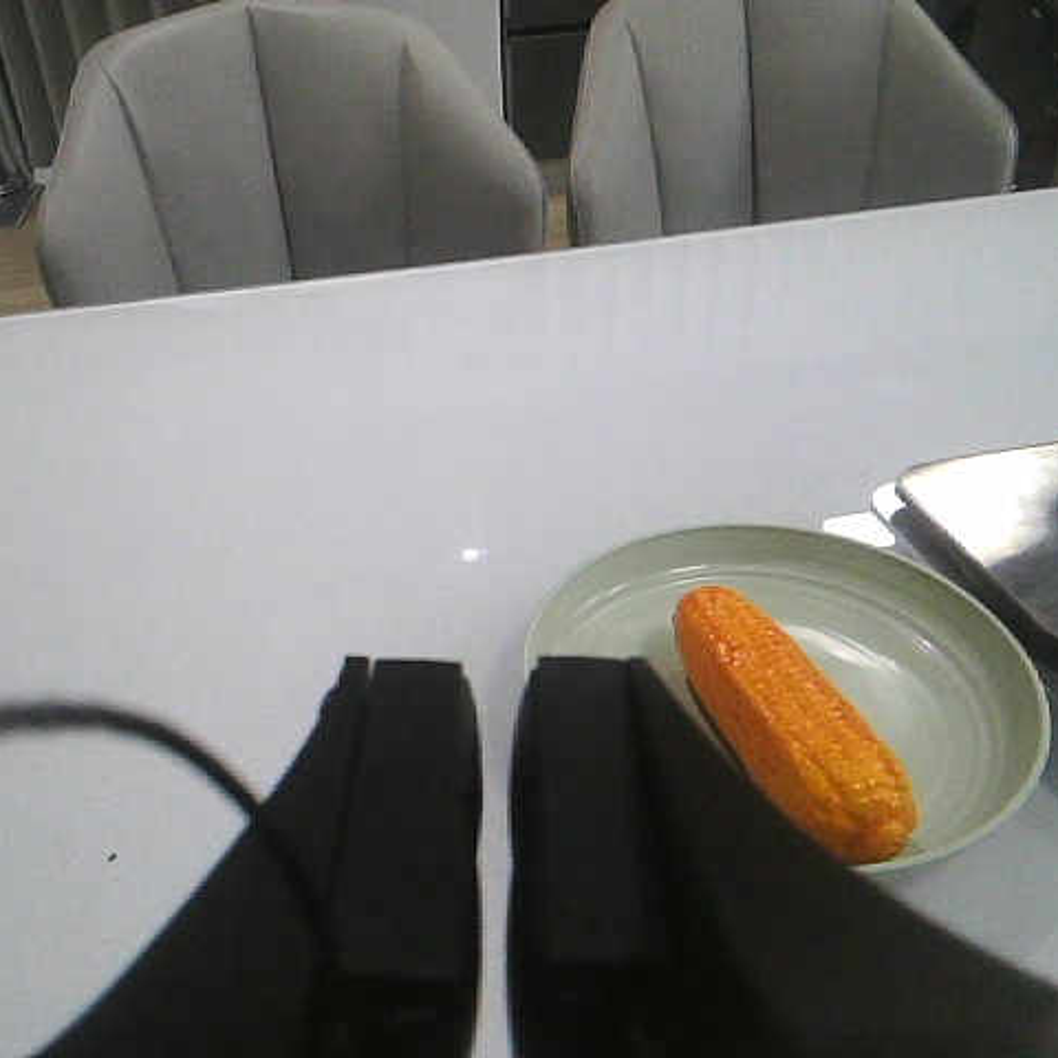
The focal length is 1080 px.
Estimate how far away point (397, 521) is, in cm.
58.5
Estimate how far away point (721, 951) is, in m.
0.07
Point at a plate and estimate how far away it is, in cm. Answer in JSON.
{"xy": [926, 662], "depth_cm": 45.3}
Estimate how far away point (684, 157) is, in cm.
119.4
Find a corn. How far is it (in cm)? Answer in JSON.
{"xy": [805, 743], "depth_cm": 37.4}
